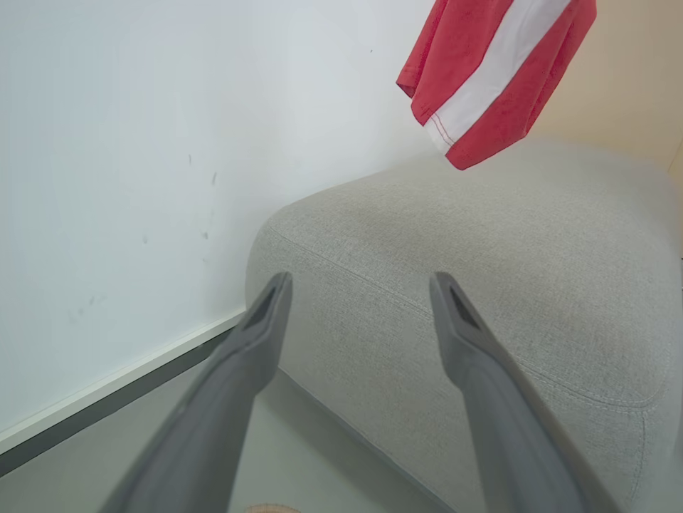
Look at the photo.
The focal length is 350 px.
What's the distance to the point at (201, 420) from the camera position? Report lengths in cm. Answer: 6.4 cm
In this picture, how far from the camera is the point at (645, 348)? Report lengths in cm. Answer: 30.1 cm
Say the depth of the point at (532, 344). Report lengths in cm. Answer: 31.3 cm
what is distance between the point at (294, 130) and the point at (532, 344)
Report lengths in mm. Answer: 546 mm
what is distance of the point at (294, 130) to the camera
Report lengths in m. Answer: 0.661 m
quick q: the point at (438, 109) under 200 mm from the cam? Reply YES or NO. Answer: NO
